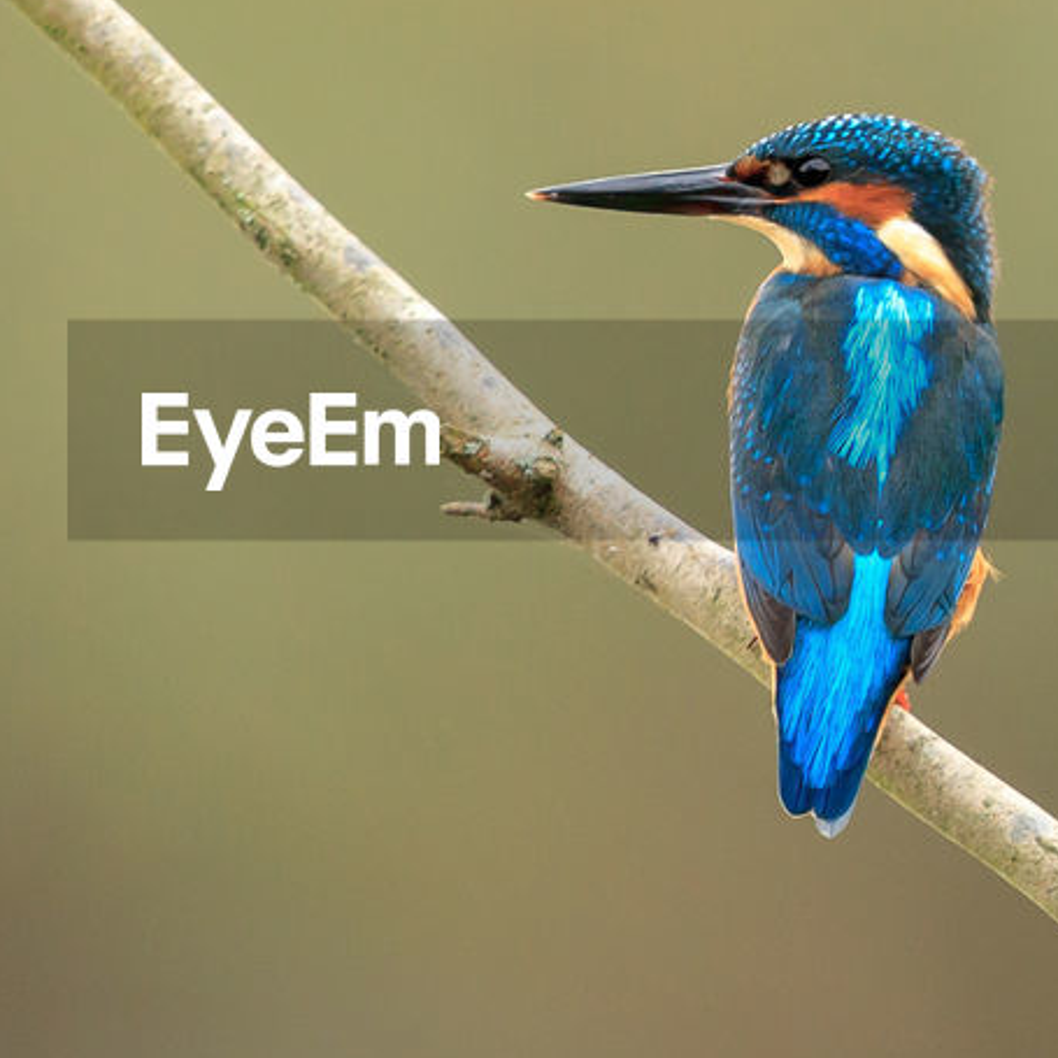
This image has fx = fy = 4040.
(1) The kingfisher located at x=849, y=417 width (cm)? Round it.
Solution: I'd put it at 4 centimeters.
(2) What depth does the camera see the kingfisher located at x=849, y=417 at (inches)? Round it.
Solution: Roughly 26 inches from the viewpoint.
